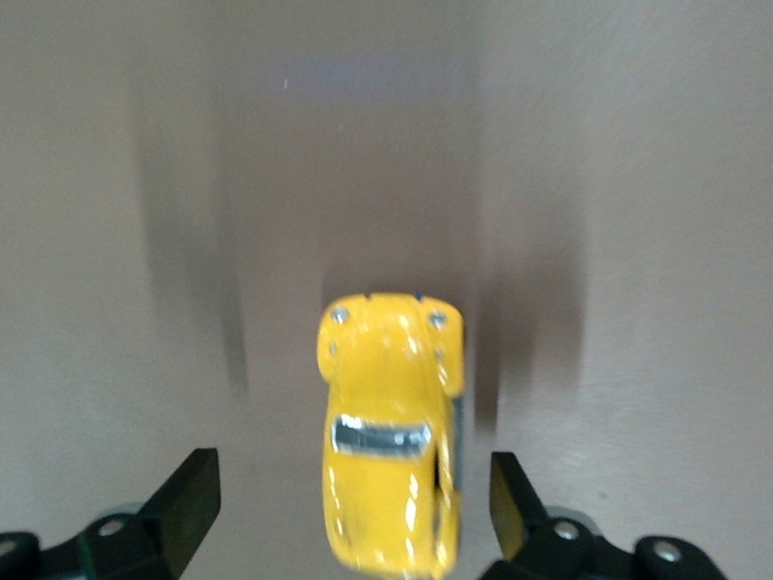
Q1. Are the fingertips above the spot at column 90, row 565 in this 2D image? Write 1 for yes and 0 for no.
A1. 1

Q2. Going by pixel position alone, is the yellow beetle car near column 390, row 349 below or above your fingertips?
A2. above

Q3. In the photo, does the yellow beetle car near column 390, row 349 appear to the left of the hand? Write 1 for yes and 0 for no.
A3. 0

